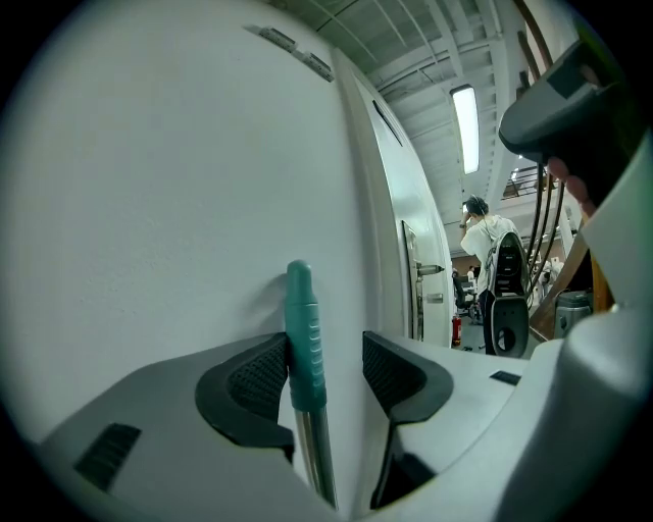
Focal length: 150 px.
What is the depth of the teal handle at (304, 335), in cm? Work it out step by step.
Real size ≈ 1.9 cm
Edges: (289, 337), (320, 334)
Size in pixels = √((320 - 289)² + (337 - 334)²) = 31 px
Distance from the camera = focal length × real size / size in pixels = 150 × 1.9 / 31 = 9.2 cm
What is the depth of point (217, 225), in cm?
8.0
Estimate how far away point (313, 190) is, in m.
0.14
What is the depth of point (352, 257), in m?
0.17
